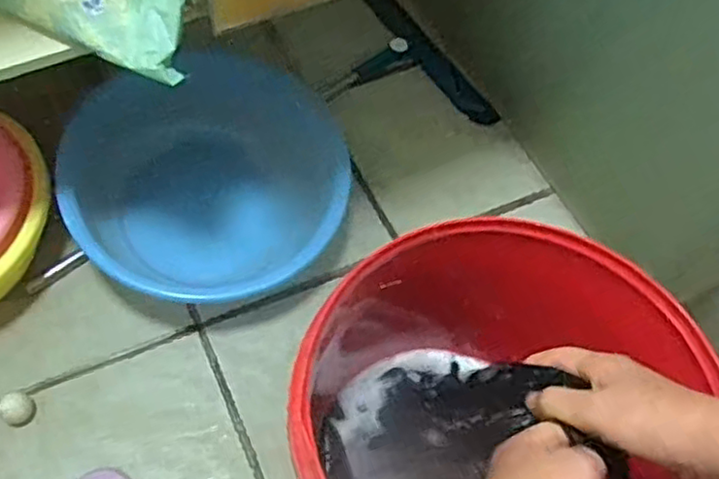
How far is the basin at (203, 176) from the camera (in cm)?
90.1
